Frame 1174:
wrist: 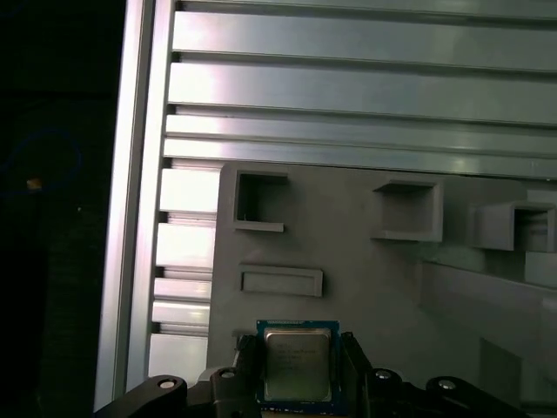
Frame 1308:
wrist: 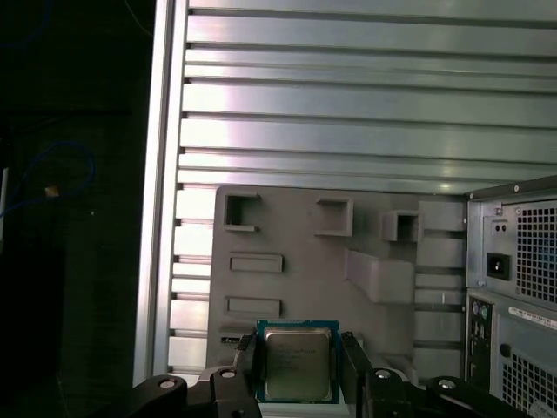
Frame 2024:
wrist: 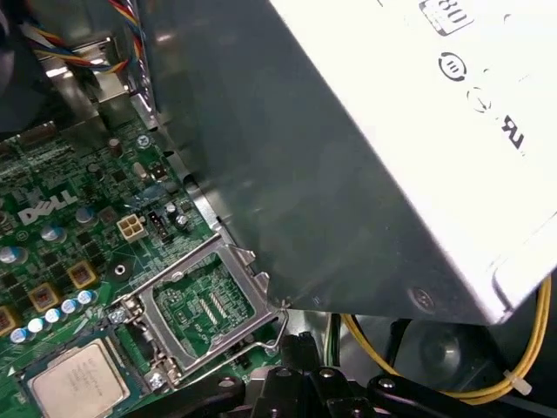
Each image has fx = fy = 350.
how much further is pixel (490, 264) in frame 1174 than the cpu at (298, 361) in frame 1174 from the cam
Pixel (490, 264) in frame 1174 sits 9.2 cm further back.
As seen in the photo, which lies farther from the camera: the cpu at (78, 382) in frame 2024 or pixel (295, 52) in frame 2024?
The cpu at (78, 382) in frame 2024, by depth.
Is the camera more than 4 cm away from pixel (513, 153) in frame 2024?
Yes
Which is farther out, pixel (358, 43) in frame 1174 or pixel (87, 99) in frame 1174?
Pixel (87, 99) in frame 1174 is the farther one.
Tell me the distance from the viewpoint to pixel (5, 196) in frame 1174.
Close to 114.0 cm.
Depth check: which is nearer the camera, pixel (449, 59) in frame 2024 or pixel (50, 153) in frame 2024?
Pixel (449, 59) in frame 2024 is the nearer one.
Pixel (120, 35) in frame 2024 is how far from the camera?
The camera is 15.9 cm from pixel (120, 35) in frame 2024.
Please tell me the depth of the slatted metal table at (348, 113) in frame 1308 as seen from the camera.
I'd say 38.1 cm.
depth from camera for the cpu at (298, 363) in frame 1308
15.0 cm, roughly.
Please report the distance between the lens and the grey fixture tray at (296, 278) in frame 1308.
Roughly 36.5 cm.
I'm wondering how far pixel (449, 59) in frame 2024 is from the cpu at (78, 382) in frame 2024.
Somewhere around 18.4 cm.
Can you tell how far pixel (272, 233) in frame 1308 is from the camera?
It's 36.9 cm away.
